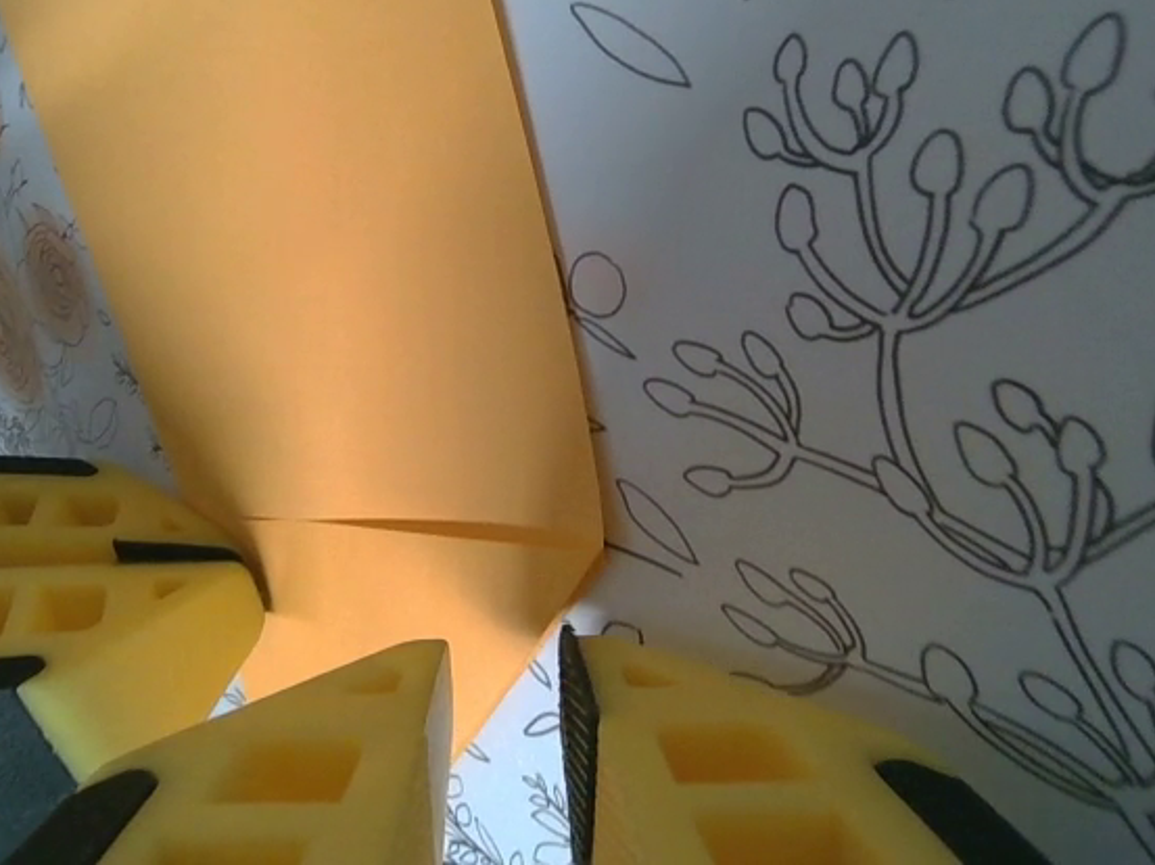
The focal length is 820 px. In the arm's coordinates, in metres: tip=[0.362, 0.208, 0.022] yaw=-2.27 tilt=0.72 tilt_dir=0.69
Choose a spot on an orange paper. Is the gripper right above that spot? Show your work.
Orange paper: at (260, 51)
Going straight down, the gripper lands at: (559, 635)
Error right in the image ~ -0.046 m
Error up in the image ~ 0.069 m
Image right, in the arm's axes = (cos(yaw), sin(yaw)) = (cos(-2.27), sin(-2.27)) = (-0.644, -0.765)
Image up, in the arm's axes = (-sin(yaw), cos(yaw)) = (0.765, -0.644)
Move = error right * image right + error up * image up = -0.046 * (-0.644, -0.765) + 0.069 * (0.765, -0.644) = (0.082, -0.009) m
Goal = tip + move = (0.362, 0.208) + (0.082, -0.009) = (0.444, 0.199) m
Length of the move = sqrt(0.082**2 + (-0.009)**2) = 0.082 m
Lined up (within 0.02 m)? 0.082 >= 0.02, so no
